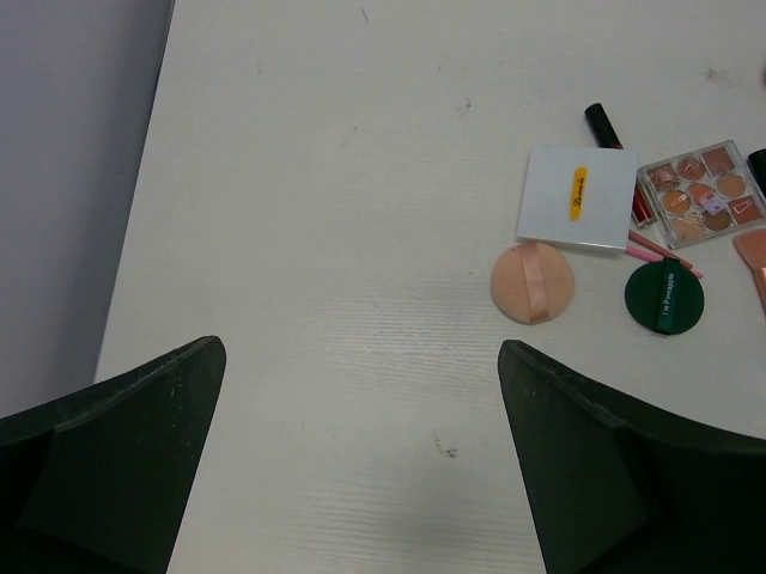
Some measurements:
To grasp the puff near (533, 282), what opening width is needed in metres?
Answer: 0.058 m
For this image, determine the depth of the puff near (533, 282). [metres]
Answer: 0.331 m
